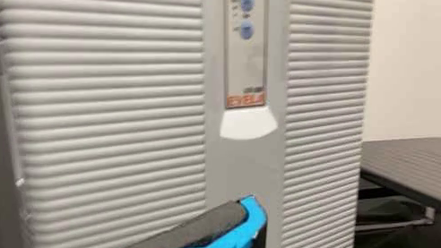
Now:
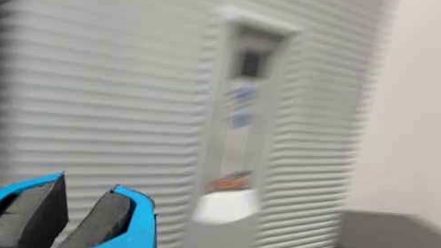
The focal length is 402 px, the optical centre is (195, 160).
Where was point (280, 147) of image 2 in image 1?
[291, 57]
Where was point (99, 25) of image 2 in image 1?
out of view
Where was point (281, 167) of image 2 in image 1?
[295, 79]
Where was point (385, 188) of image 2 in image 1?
[408, 112]
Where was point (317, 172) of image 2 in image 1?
[334, 82]
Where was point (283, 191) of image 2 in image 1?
[301, 104]
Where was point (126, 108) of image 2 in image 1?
[127, 25]
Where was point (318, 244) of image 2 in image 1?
[346, 161]
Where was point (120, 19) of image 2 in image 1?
out of view
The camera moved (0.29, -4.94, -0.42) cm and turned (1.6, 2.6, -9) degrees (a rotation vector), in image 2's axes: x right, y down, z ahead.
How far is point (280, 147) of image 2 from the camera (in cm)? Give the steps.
Match in image 1: (291, 57)
Lens distortion: small
With the camera's turn undone = (291, 57) rotated by (-1.6, -2.6, 9) degrees = (285, 84)
Shift in y = 84 - 147 = -63 px
Pixels from centre = 84 - 160 = -76 px
Depth = (focal length * move down - pixels from centre * move ahead) / shift = (402 * (-4.94) - (-76) * (-0.42)) / (-63) = (-1985.88 - 31.92) / (-63) = -2017.8 / (-63) = 32.0 cm
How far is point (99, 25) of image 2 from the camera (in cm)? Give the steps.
Match in image 1: out of view, so can't triangulate
Depth ~ 23.0 cm
